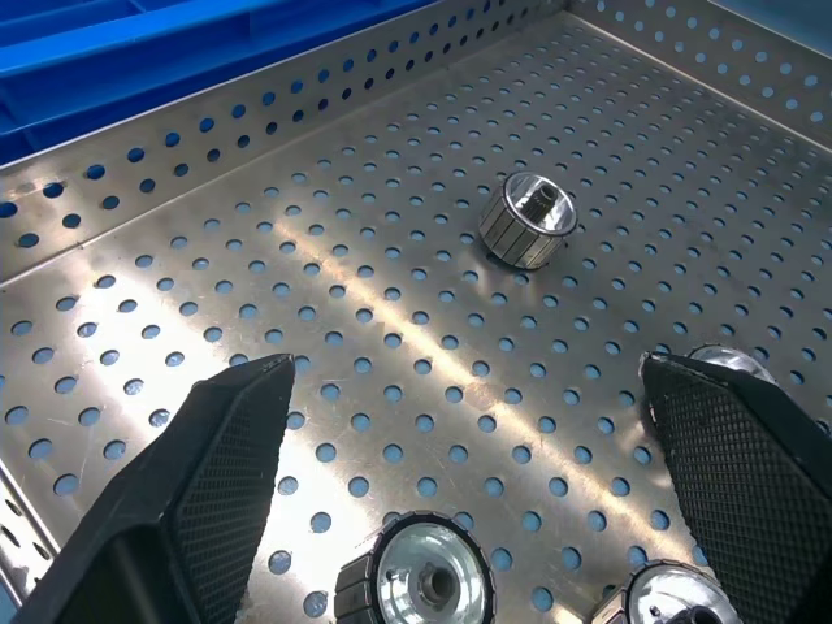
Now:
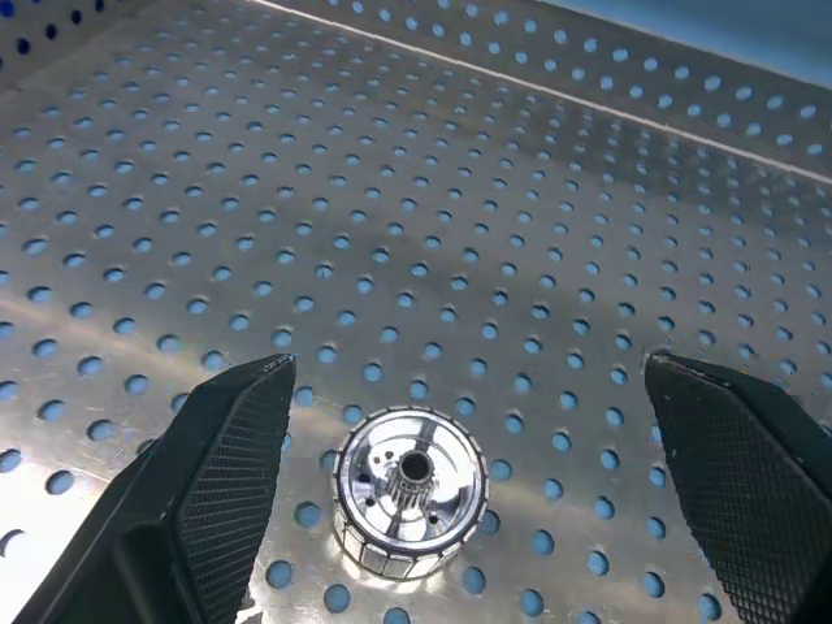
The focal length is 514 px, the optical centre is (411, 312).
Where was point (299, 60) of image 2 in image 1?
[640, 90]
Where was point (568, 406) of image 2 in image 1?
hidden
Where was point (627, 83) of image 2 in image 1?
out of view
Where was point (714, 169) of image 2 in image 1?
out of view
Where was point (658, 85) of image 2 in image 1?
out of view
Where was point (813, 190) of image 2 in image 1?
out of view
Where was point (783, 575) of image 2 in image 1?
on the gripper
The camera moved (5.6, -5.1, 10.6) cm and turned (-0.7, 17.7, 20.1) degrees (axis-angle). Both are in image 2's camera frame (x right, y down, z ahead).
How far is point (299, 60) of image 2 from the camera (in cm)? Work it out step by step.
Same point in image 1: (640, 90)
Lens distortion: small
Corrected for the turn = (640, 90) rotated by (0.7, -17.7, -20.1) degrees = (388, 61)
Disparity in x = 388 - 299 = 89 px
Pixels from centre = 388 - 411 = -23 px
Depth = (focal length * move right - pixels from centre * move ahead) / disparity = (514 * 5.6 - (-23) * 10.6) / 89 = (2878.4 - (-243.8)) / 89 = 3122.2 / 89 = 35.1 cm
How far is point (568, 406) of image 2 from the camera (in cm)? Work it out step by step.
Same point in image 1: hidden, so can't triangulate
Depth by eye ~ 23.0 cm
